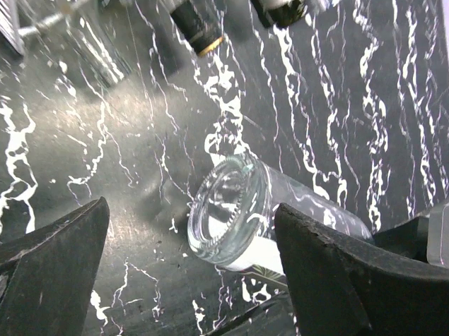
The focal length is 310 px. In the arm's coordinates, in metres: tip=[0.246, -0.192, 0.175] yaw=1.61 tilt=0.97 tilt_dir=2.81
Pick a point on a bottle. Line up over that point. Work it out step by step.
Bottle: at (200, 30)
Spot straight below the gripper: (112, 188)
Error right in the image ≈ 0.060 m
Error up in the image ≈ 0.138 m
Image right, in the arm's axes = (cos(yaw), sin(yaw)) = (cos(1.61), sin(1.61)) = (-0.039, 0.999)
Image up, in the arm's axes = (-sin(yaw), cos(yaw)) = (-0.999, -0.039)
Move = error right × image right + error up × image up = 0.060 × (-0.039, 0.999) + 0.138 × (-0.999, -0.039) = (-0.140, 0.055) m
New position = tip + move = (0.246, -0.192) + (-0.140, 0.055) = (0.106, -0.137) m
Length of the move = √((-0.140)² + 0.055²) = 0.150 m
Lined up already (within 0.02 m)? 0.150 ≥ 0.02, so no
